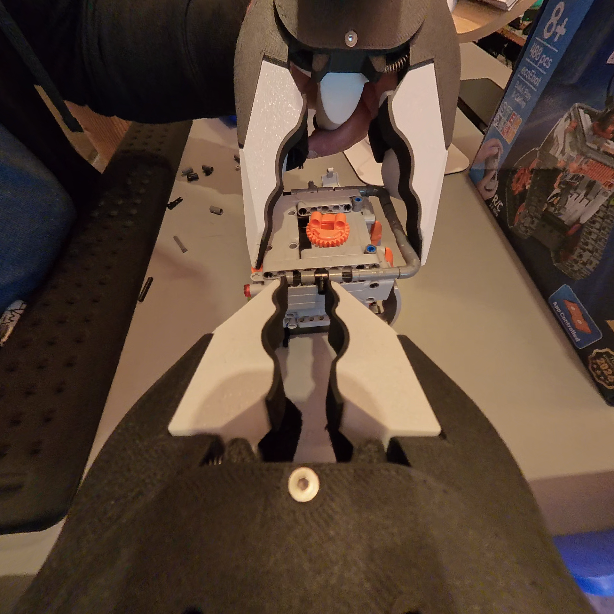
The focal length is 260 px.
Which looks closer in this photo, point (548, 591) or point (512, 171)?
point (548, 591)

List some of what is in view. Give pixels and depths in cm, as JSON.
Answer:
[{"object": "assembly", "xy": [332, 255], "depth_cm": 16.1}]

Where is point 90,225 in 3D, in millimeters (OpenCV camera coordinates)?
(-262, -98, 312)

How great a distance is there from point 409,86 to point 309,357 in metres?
0.195

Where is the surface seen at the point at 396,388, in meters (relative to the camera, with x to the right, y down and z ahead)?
(0.025, 0.023, 0.073)

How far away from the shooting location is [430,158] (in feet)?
0.460

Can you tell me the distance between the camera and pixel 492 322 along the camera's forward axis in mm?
244

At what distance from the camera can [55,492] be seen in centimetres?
17.5

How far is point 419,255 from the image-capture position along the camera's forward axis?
0.525 ft

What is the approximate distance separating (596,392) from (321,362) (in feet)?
0.726

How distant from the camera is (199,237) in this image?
1.060ft

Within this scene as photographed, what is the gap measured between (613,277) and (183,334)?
35.6 cm

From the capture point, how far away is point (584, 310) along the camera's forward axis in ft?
0.697

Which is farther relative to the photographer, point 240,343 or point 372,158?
point 372,158

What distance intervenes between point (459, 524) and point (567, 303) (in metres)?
0.277

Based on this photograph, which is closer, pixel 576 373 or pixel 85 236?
pixel 576 373

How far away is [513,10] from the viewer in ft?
0.626

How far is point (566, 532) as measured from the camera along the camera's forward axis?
6.42 inches
